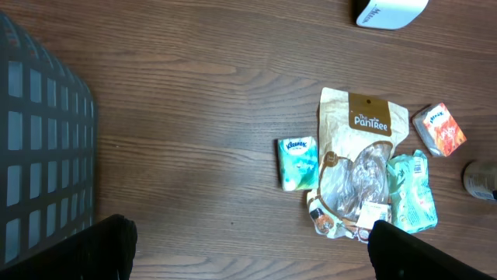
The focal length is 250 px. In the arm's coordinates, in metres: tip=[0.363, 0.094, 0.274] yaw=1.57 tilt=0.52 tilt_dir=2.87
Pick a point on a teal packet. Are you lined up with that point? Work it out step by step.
Teal packet: at (415, 218)
Where the gripper would land: (219, 171)
Error right in the image: about 0.299 m
Error up in the image: about -0.070 m
Image right, in the arm's axes = (cos(yaw), sin(yaw)) = (cos(1.57), sin(1.57)) = (0.001, 1.000)
Image up, in the arm's axes = (-sin(yaw), cos(yaw)) = (-1.000, 0.001)
Move = error right * image right + error up * image up = 0.299 * (0.001, 1.000) + (-0.070) * (-1.000, 0.001) = (0.070, 0.299) m
Goal = tip + move = (0.363, 0.094) + (0.070, 0.299) = (0.433, 0.393) m
Distance to move = sqrt(0.070^2 + 0.299^2) = 0.307 m
Lined up (within 0.02 m)? 0.307 >= 0.02, so no
